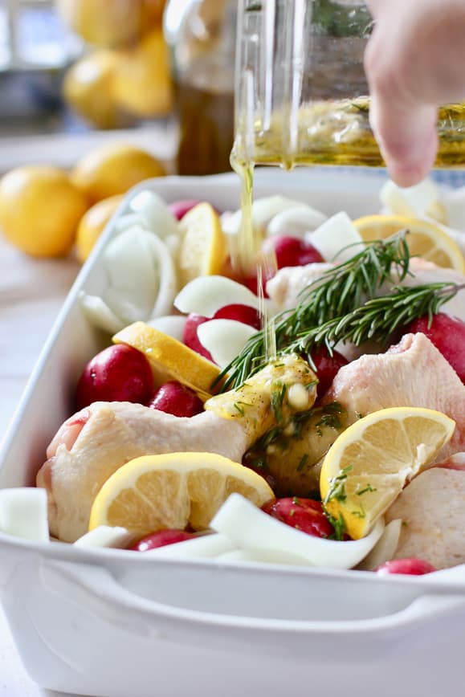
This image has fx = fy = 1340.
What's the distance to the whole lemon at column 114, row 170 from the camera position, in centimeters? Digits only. 90.2
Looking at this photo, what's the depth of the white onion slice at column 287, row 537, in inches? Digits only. 19.1
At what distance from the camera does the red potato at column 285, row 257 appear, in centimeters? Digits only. 69.7
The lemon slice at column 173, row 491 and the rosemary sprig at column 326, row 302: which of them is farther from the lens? rosemary sprig
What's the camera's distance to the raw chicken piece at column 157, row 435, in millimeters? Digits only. 537
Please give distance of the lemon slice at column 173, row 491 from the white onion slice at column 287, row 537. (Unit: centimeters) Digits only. 5.1
